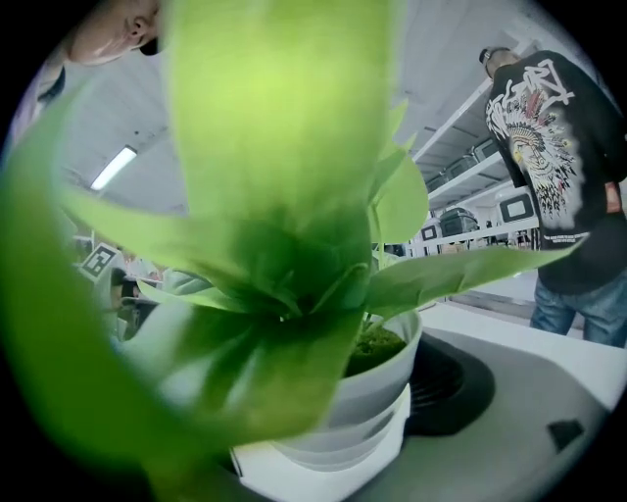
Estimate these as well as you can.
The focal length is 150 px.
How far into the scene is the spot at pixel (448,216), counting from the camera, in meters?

The spot at pixel (448,216) has a depth from the camera of 1.15m.

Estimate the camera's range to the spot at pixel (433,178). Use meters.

The spot at pixel (433,178) is at a depth of 1.20m.

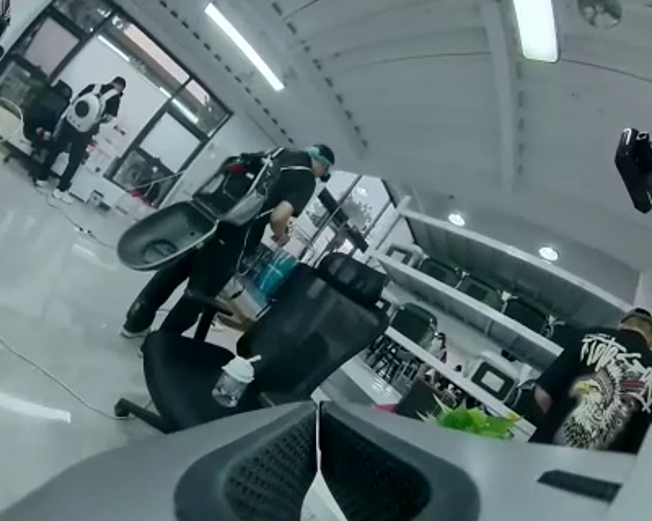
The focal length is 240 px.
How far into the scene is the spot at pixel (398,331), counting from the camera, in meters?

The spot at pixel (398,331) has a depth from the camera of 1.75m.

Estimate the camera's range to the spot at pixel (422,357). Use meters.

The spot at pixel (422,357) is at a depth of 1.44m.

